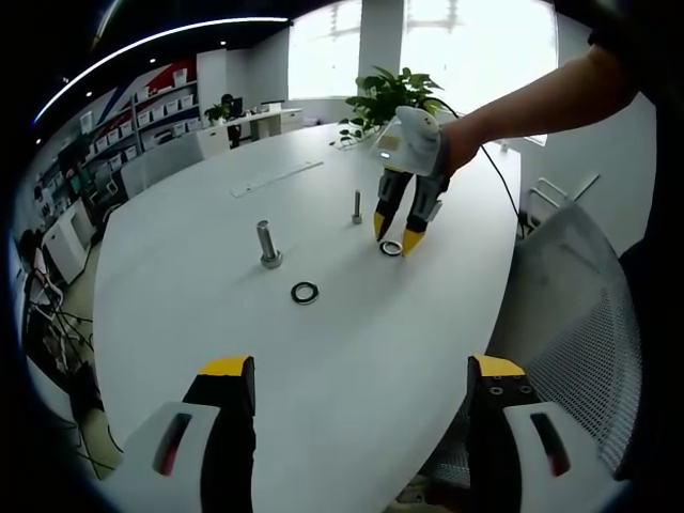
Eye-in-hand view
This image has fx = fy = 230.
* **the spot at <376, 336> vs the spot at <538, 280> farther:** spot at <538, 280>
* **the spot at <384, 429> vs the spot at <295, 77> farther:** spot at <295, 77>
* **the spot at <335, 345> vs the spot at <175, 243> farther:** spot at <175, 243>
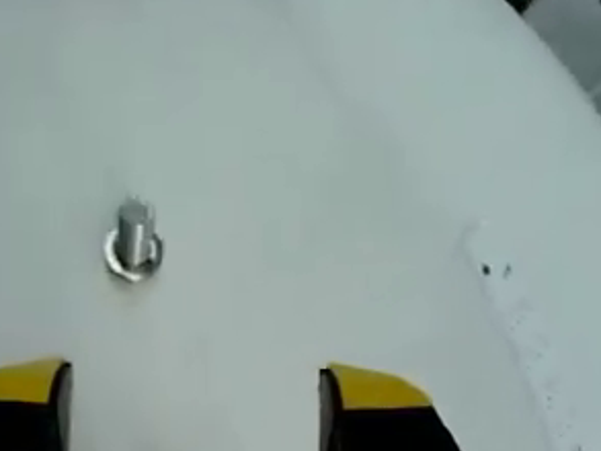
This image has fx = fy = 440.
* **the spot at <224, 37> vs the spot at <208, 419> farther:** spot at <224, 37>
